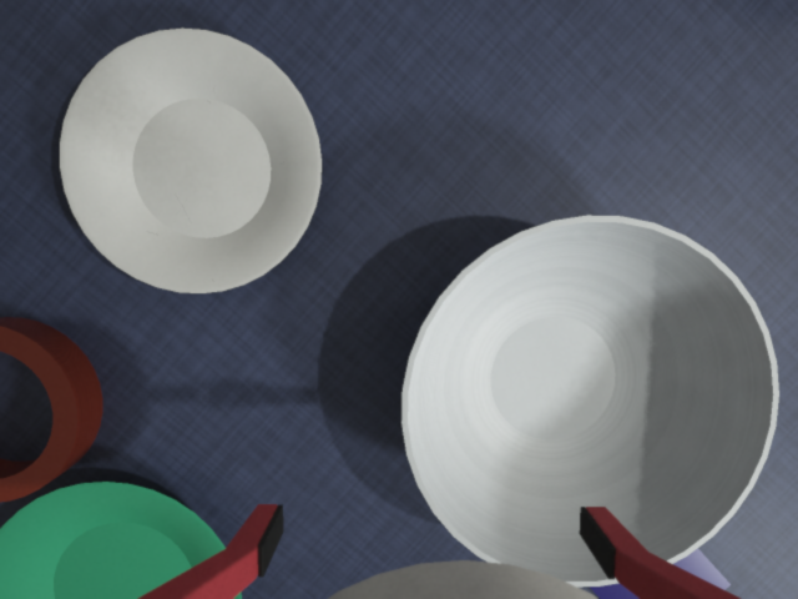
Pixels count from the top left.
Q: In this camera frame, is the plate seen at (100, 543) above or below where the gripper is pointing, i.e. should it move up or down?
Options: up | down
A: down
Q: Give the two-axis move, ignoring depth, that centers the gripper on the surface at (696, 39).
Options: right: 163mm; up: 216mm | left: 163mm; down: 216mm | right: 163mm; down: 216mm | left: 163mm; up: 216mm
A: right: 163mm; up: 216mm
Q: If the jaws kept going straight ahead, would they pass within 50mm of the bowl seen at (589, 394)?
Options: No | Yes
A: No
